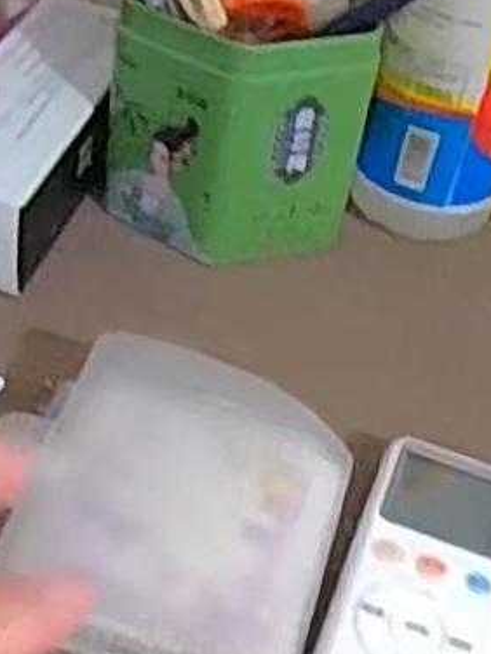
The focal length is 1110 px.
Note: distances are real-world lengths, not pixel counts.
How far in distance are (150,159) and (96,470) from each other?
0.158 metres

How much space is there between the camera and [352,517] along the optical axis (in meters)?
0.334

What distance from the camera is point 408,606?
11.97 inches

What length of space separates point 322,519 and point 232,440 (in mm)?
34

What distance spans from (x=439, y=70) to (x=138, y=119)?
4.47 inches

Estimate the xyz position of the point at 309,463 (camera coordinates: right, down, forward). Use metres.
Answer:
(0.018, 0.040, 0.328)

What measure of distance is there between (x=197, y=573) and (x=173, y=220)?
0.585 ft

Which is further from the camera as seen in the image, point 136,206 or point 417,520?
point 136,206

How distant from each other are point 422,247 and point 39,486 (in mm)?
229

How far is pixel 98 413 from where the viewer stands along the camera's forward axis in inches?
12.53

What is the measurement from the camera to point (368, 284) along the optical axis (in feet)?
1.461

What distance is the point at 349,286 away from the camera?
443 mm

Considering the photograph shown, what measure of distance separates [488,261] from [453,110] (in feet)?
0.235

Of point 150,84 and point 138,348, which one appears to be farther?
point 150,84

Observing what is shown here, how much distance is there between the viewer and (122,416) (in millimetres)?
319

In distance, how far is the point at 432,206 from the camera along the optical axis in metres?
0.460

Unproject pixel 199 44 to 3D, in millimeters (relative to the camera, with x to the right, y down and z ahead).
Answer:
(-17, -100, 395)

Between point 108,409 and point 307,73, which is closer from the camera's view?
point 108,409

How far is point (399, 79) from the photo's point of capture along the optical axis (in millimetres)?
433

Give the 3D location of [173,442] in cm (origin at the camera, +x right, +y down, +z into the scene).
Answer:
(-2.1, 3.3, 31.8)

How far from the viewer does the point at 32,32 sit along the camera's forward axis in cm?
47.7
